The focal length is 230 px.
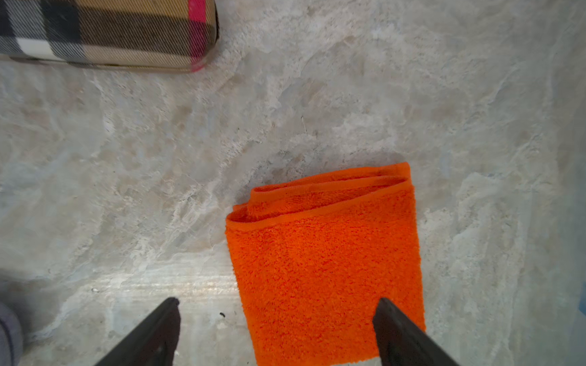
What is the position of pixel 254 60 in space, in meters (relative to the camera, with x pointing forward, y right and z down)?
(0.167, -0.029, -0.085)

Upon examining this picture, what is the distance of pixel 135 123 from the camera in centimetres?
15.7

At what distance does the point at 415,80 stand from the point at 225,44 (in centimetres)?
15.2

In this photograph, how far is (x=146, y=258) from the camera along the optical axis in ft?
0.55

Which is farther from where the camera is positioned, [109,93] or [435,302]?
[435,302]

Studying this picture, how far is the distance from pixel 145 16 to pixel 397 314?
0.599ft

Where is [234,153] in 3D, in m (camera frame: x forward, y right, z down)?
(0.171, -0.046, -0.021)

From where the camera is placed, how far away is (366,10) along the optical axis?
6.97 inches

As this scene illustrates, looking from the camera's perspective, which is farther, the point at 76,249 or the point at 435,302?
the point at 435,302

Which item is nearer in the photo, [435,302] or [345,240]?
[345,240]

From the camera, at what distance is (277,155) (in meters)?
0.18

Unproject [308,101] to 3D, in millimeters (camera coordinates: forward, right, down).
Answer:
(177, 11, -59)

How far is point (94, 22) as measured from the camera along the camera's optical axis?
11.9 cm

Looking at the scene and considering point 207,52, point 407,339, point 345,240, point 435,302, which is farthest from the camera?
point 435,302

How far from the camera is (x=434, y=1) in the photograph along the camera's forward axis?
0.18 m

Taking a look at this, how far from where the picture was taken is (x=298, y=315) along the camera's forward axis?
0.543 feet

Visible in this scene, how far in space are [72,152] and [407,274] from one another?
0.26 meters

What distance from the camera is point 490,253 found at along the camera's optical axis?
0.22 m

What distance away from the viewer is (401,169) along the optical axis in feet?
0.60

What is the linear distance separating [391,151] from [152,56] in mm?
182

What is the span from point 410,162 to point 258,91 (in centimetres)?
13.6

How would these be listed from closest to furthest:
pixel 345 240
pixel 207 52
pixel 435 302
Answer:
pixel 207 52, pixel 345 240, pixel 435 302
